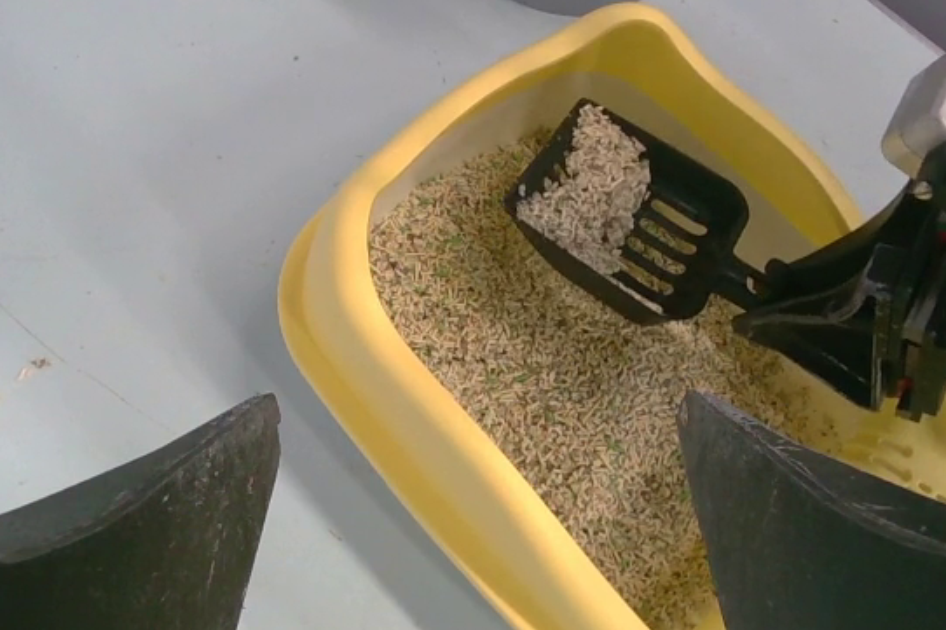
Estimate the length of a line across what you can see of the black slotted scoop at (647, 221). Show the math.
True span ≈ 9.3 cm
Edge pixels: (599, 298), (689, 157)
Apparent span = √((689 − 599)² + (298 − 157)²) = 167 px
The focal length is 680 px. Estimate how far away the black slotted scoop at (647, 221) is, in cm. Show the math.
Depth = focal length × true span ÷ apparent span = 680 × 9.3 ÷ 167 = 37.9 cm
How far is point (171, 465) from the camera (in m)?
0.106
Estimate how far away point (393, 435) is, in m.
0.309
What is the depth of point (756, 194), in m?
0.402
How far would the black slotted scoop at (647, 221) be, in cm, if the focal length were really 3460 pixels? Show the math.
Depth = focal length × true span ÷ apparent span = 3460 × 9.3 ÷ 167 = 192.7 cm
